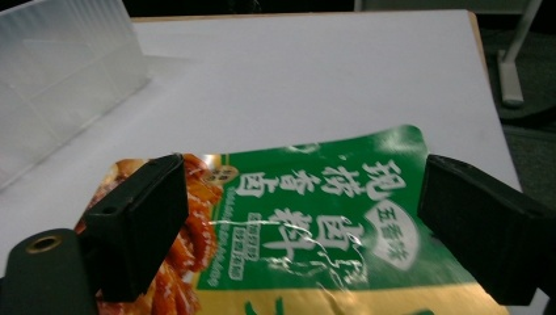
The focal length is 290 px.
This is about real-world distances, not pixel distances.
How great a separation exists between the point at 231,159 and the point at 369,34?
247 mm

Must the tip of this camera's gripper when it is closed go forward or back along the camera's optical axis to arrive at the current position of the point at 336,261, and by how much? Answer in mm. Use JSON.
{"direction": "forward", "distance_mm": 30}

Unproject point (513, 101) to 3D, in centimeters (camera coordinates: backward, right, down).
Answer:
(-114.4, 95.4, -22.4)

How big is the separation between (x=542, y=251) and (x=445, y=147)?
0.493 feet

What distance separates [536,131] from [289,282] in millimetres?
1323

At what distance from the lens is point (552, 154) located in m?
0.965

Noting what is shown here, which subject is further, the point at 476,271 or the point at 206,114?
the point at 206,114

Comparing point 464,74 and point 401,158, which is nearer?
point 401,158

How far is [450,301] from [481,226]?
71 millimetres

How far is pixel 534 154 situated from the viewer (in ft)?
3.203

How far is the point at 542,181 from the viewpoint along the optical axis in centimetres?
89.6

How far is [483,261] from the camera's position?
0.072 m

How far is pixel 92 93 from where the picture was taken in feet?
0.918

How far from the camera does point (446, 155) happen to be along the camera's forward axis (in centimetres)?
19.3

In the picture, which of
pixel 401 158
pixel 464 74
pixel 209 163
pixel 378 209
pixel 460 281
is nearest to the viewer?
pixel 460 281

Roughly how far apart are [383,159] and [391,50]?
179mm

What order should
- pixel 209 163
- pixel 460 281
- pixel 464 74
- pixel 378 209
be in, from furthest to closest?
1. pixel 464 74
2. pixel 209 163
3. pixel 378 209
4. pixel 460 281

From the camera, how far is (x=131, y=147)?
25.0 centimetres

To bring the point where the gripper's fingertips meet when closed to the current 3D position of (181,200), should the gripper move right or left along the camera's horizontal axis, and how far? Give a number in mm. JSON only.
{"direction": "left", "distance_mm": 40}

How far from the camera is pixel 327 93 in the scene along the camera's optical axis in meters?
0.266

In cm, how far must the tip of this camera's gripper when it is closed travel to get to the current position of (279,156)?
8.8

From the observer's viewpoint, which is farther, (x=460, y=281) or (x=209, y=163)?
(x=209, y=163)

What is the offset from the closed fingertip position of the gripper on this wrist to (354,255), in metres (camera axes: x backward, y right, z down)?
(-0.031, 0.030, 0.043)

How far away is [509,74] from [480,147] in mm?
1441

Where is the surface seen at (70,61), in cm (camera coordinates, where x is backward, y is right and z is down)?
(-25.4, -18.6, -8.6)

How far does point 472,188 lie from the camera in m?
0.075

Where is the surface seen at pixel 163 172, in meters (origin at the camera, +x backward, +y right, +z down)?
(-0.084, -0.034, 0.005)
